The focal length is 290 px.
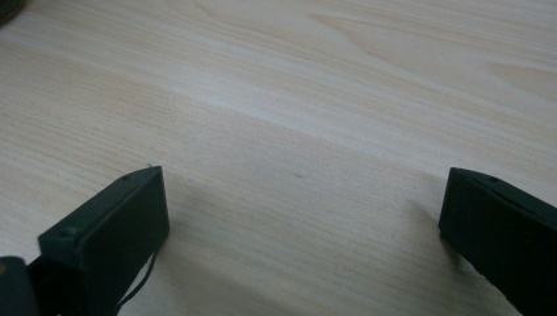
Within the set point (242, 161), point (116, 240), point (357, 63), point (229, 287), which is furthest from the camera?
point (357, 63)

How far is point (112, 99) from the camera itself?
0.420 ft

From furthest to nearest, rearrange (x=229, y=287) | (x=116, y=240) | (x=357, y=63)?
(x=357, y=63) → (x=229, y=287) → (x=116, y=240)

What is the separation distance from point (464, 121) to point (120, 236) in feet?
0.448

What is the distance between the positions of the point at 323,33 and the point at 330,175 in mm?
80

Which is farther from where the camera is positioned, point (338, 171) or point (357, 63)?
point (357, 63)

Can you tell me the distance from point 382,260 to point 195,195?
7.1cm

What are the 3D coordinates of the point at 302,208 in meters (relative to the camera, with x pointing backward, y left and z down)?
(-0.106, -0.009, 0.018)

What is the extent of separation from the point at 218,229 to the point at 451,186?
0.077 m

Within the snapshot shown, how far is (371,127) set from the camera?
12.2 centimetres

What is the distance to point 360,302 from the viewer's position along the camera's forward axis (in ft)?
0.303

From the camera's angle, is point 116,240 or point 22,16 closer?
point 116,240

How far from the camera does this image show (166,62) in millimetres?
138

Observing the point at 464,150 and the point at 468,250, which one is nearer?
the point at 468,250

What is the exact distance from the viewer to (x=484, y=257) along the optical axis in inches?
2.92

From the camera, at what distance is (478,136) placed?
0.121m

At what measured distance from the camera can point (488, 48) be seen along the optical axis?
0.144 meters

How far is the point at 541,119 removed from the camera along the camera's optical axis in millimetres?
125

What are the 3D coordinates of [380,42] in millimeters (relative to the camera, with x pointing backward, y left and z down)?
(-145, -53, -59)

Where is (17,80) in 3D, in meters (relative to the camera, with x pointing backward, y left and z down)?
(-0.133, 0.121, -0.036)

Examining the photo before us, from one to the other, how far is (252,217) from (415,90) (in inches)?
3.73

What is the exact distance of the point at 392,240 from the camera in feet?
0.332

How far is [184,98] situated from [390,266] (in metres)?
0.108
